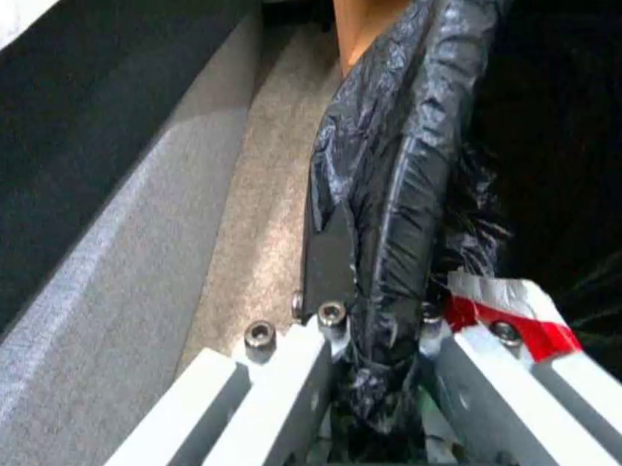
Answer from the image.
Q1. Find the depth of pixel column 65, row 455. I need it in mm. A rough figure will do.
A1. 276 mm

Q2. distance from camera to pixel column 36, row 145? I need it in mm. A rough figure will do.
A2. 258 mm

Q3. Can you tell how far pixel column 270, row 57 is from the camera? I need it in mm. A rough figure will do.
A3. 854 mm

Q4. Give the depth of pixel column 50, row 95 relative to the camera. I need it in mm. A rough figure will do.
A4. 260 mm

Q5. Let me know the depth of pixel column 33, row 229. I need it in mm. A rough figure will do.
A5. 267 mm

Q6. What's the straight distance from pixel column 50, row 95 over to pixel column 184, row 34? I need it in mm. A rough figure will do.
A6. 169 mm

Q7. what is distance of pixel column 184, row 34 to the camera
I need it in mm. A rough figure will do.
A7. 396 mm

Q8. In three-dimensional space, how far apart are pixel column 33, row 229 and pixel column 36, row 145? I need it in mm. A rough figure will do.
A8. 46 mm

